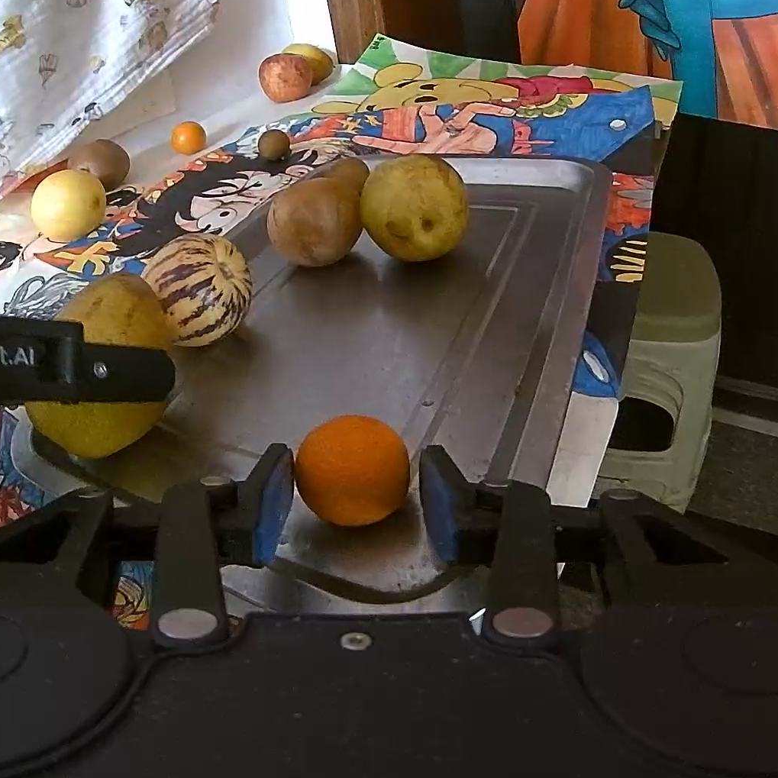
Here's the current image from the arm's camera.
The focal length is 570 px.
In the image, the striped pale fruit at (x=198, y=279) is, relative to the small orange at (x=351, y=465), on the left.
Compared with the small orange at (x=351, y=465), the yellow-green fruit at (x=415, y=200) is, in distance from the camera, farther.
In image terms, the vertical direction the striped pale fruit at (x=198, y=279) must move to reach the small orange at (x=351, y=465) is down.
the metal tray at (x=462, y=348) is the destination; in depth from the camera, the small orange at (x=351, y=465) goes farther
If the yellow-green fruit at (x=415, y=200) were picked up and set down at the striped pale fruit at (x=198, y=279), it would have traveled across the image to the left.
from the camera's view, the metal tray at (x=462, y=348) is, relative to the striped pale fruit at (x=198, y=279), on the right.
